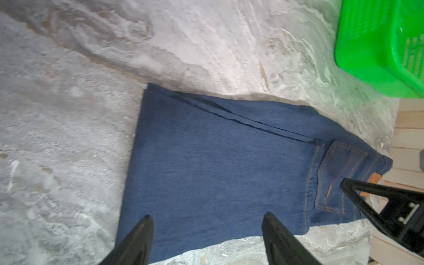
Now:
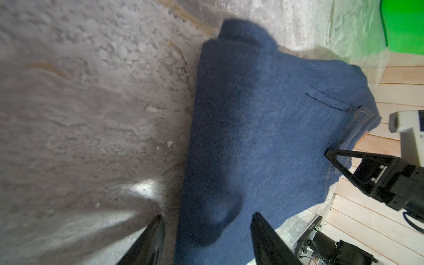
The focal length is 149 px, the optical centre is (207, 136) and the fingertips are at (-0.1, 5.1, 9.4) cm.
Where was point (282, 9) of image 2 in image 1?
[209, 75]
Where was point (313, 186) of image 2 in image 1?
[287, 213]
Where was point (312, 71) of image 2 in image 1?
[240, 107]
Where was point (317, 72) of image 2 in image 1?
[246, 108]
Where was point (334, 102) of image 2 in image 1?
[285, 132]
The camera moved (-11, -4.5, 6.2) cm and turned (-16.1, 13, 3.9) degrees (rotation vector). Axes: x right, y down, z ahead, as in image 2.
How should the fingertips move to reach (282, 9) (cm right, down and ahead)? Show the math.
Same point in image 1: (209, 75)
Lens distortion: small
Without the rotation = (209, 75) rotated by (16.1, -13, -3.9) degrees = (165, 16)
Parallax in x = 165 − 282 = -117 px
Pixels from centre = 165 − 207 = -42 px
Depth = (focal length × move right − pixels from centre × move ahead) ÷ parallax = (149 × (-11) − (-42) × 6.2) ÷ (-117) = (-1639 − (-260.4)) ÷ (-117) = -1378.6 ÷ (-117) = 11.8 cm
Right of the camera ≈ 6.0 cm
Down from the camera ≈ -9.4 cm
From the fingertips = (right, down, depth) − fingertips = (6.0, -9.4, 11.8) − (-0.1, 5.1, 9.4) = (6.1, -14.5, 2.4) cm
Would closing now pinch that exact spot? no
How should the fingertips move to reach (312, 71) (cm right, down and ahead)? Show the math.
Same point in image 1: (240, 107)
Lens distortion: small
Without the rotation = (240, 107) rotated by (16.1, -13, -3.9) degrees = (203, 60)
Parallax in x = 203 − 312 = -109 px
Pixels from centre = 203 − 207 = -4 px
Depth = (focal length × move right − pixels from centre × move ahead) ÷ parallax = (149 × (-11) − (-4) × 6.2) ÷ (-109) = (-1639 − (-24.8)) ÷ (-109) = -1614.2 ÷ (-109) = 14.8 cm
Right of the camera ≈ 10.4 cm
Down from the camera ≈ -6.1 cm
From the fingertips = (right, down, depth) − fingertips = (10.4, -6.1, 14.8) − (-0.1, 5.1, 9.4) = (10.5, -11.2, 5.4) cm
Would closing now pinch that exact spot? no
